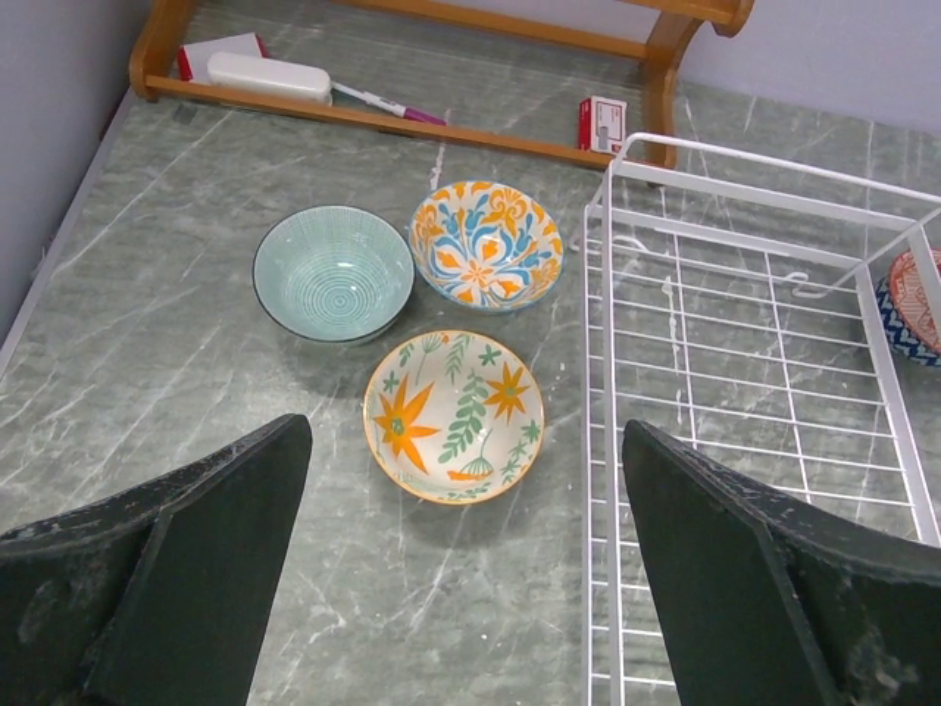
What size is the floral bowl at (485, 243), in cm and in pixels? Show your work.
True size ≈ 12.0 cm
Edge pixels: (412, 221), (558, 269)
Size in pixels = sqrt((558 - 412)^2 + (269 - 221)^2) = 154 px
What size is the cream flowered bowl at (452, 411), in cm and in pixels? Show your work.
True size ≈ 12.0 cm
Edge pixels: (363, 417), (543, 417)
Size in pixels = 543 - 363 = 180 px
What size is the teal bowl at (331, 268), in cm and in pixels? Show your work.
True size ≈ 11.1 cm
Edge pixels: (253, 275), (413, 275)
Size in pixels = 413 - 253 = 160 px
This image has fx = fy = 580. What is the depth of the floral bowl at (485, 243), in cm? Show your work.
Distance = focal length * true size / size in pixels = 580 * 12.0 / 154 = 45.2 cm
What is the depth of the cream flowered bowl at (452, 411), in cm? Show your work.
Distance = focal length * true size / size in pixels = 580 * 12.0 / 180 = 38.7 cm
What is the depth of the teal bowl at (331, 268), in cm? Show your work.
Distance = focal length * true size / size in pixels = 580 * 11.1 / 160 = 40.2 cm
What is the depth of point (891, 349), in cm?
50.7
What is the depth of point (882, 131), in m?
0.67
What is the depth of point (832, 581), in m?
0.06
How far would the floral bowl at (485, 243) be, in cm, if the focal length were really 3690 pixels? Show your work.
Distance = focal length * true size / size in pixels = 3690 * 12.0 / 154 = 287.5 cm
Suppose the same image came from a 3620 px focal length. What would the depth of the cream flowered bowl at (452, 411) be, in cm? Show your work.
Distance = focal length * true size / size in pixels = 3620 * 12.0 / 180 = 241.3 cm
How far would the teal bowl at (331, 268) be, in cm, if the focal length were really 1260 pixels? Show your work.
Distance = focal length * true size / size in pixels = 1260 * 11.1 / 160 = 87.4 cm
